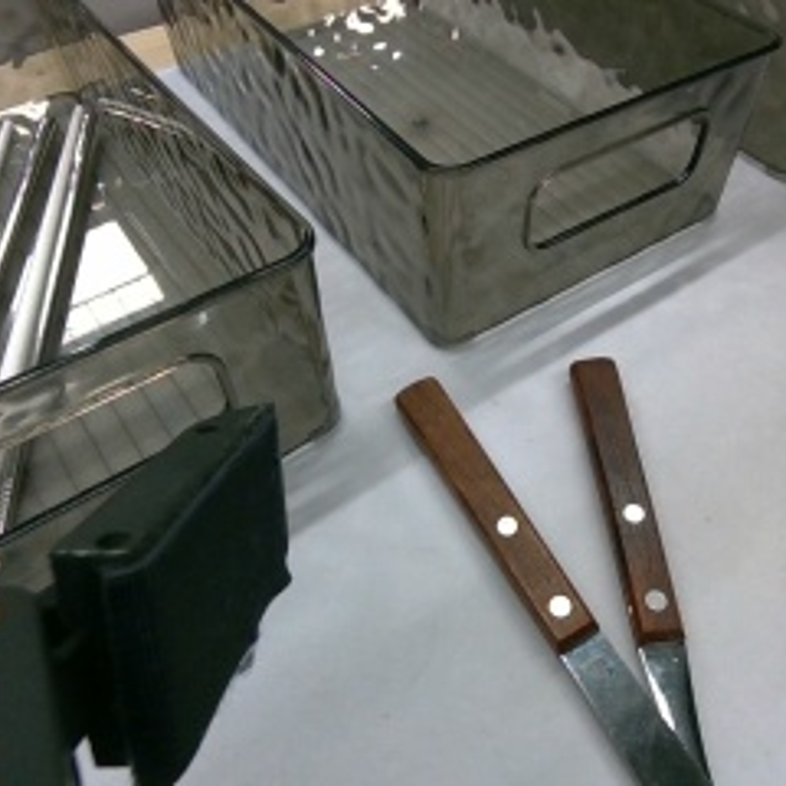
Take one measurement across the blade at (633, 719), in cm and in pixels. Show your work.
Real size ≈ 1.3 cm
Edge pixels: (611, 735), (654, 705)
Size in the image = √((654 - 611)² + (735 - 705)²) = 52 px
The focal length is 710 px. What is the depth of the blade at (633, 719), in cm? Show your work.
Distance = focal length · real size / size in the image = 710 · 1.3 / 52 = 17.8 cm
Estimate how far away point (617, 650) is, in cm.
19.1
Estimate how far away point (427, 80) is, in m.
0.37
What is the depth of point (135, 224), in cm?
28.9
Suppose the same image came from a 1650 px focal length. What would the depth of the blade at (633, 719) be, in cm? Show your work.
Distance = focal length · real size / size in the image = 1650 · 1.3 / 52 = 41.2 cm
